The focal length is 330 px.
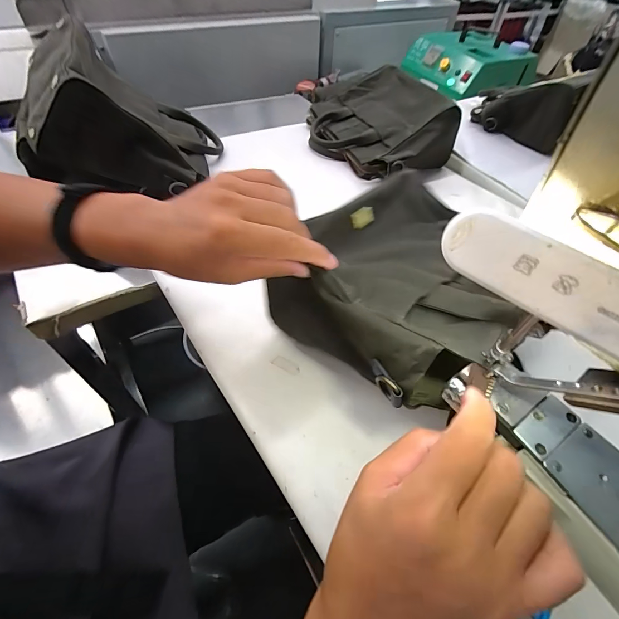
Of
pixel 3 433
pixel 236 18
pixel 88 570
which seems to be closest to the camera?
pixel 88 570

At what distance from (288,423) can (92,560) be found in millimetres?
237

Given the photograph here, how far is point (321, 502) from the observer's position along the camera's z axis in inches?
11.01

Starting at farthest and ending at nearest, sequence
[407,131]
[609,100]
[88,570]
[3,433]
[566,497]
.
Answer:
[3,433] → [407,131] → [88,570] → [566,497] → [609,100]

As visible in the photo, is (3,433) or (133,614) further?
(3,433)

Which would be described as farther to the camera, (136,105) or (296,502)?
(136,105)

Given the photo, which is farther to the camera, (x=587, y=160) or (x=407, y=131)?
(x=407, y=131)

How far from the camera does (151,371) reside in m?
1.147

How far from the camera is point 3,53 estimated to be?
80.9cm

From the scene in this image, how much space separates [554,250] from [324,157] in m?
0.614

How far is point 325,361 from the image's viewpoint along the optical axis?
1.206ft

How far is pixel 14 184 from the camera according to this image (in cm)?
28.2

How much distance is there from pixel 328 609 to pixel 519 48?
61.59 inches

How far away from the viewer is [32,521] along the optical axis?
1.101 ft

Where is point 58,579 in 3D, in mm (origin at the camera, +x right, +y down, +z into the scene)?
(-232, 252, 312)

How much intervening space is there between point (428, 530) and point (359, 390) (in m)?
0.208

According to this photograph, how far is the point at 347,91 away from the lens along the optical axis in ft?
2.330

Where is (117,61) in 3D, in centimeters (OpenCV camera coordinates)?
(-52.9, -68.7, 97.8)

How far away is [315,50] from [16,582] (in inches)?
54.06

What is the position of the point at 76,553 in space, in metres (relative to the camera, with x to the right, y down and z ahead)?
(-0.226, 0.240, 0.328)

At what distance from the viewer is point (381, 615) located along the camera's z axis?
15.1 centimetres

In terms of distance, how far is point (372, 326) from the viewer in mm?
247

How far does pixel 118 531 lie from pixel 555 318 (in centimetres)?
43.9
